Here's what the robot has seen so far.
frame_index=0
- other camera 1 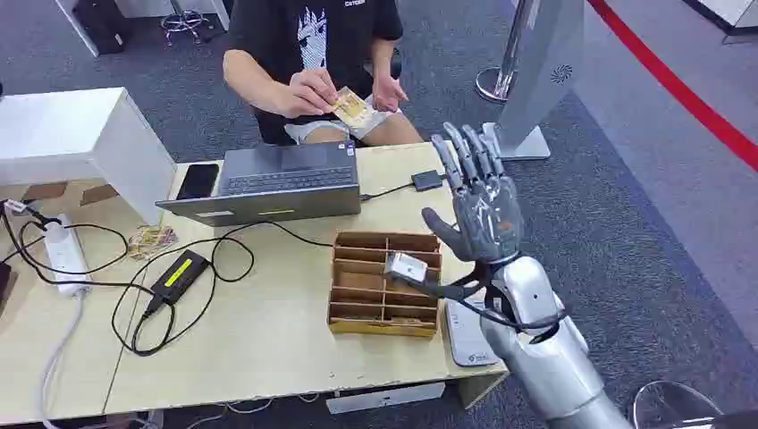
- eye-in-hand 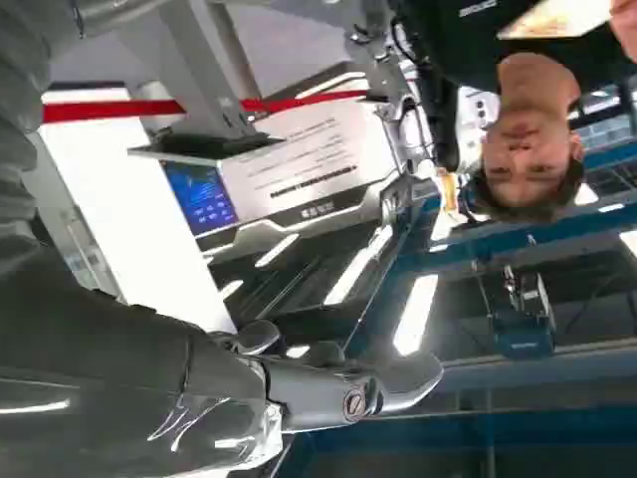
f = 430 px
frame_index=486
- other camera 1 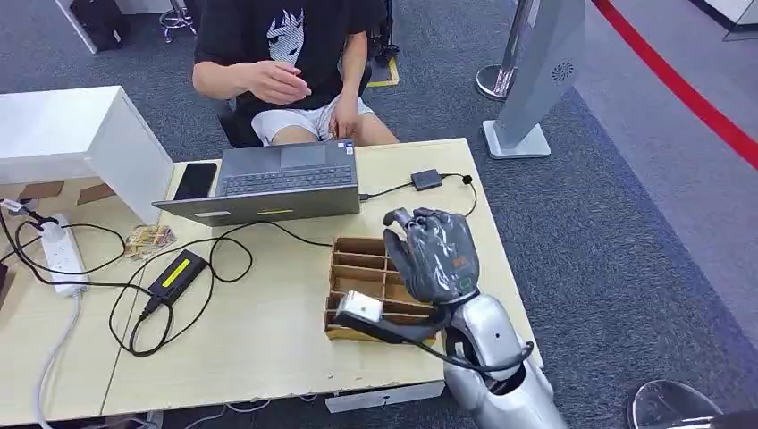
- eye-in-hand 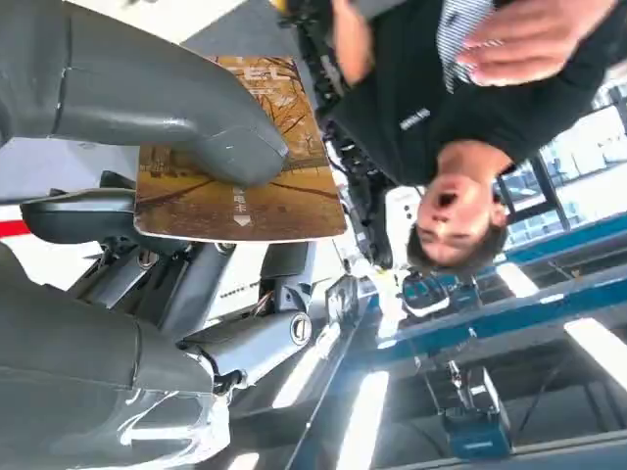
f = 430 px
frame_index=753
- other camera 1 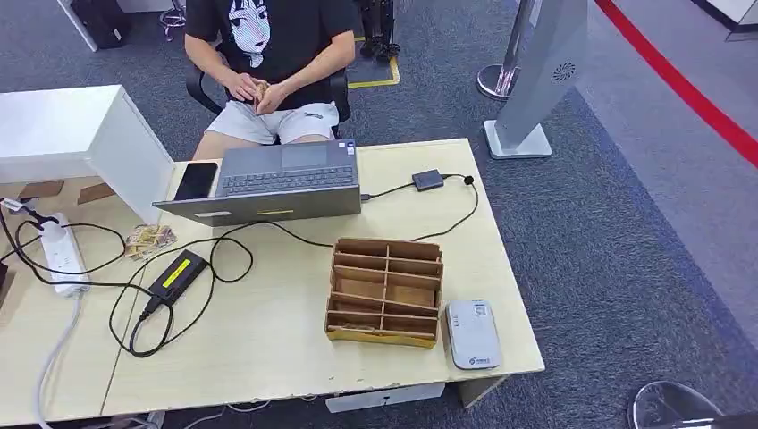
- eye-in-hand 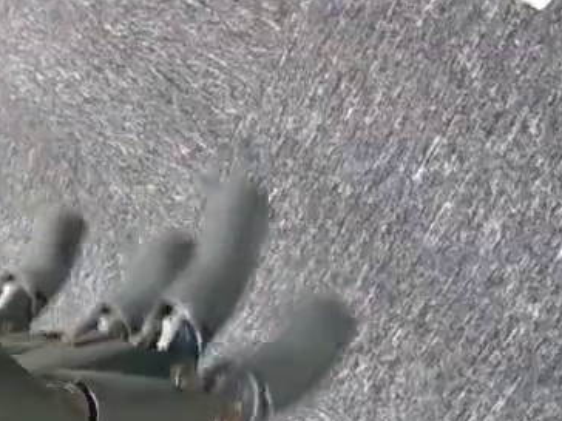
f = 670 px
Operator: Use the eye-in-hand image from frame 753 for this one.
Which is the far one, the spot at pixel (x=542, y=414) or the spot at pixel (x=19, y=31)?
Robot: spot at pixel (x=19, y=31)
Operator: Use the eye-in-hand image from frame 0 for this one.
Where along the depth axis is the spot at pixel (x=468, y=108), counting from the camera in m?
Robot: 1.82
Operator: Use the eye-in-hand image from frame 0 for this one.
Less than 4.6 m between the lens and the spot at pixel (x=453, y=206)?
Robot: yes
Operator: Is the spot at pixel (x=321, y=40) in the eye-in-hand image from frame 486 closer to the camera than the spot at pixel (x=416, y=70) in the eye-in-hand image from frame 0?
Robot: no
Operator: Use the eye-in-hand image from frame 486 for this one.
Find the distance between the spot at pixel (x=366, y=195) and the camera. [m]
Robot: 2.08
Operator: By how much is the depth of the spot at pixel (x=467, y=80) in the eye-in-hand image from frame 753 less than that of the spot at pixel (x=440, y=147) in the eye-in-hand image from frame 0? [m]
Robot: 1.25
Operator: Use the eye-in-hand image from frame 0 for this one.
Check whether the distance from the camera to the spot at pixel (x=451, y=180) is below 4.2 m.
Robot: yes
